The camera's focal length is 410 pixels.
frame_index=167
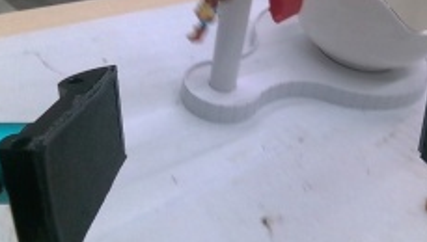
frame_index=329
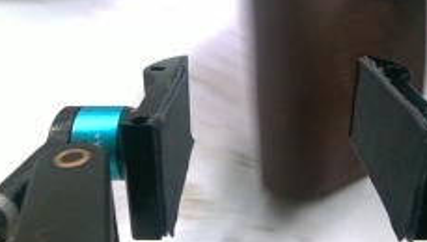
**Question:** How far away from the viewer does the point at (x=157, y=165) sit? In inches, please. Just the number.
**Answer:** 2.9

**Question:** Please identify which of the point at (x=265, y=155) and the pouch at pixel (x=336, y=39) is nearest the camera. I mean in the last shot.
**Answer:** pouch at pixel (x=336, y=39)

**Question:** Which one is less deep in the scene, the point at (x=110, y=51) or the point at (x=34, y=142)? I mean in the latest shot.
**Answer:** point at (x=34, y=142)

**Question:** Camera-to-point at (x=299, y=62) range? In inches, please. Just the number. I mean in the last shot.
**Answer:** 5.4

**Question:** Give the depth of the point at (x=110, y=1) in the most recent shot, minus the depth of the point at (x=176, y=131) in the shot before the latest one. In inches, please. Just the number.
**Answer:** -1.9

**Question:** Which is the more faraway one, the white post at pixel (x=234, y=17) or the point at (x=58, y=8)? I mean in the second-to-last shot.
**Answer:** point at (x=58, y=8)

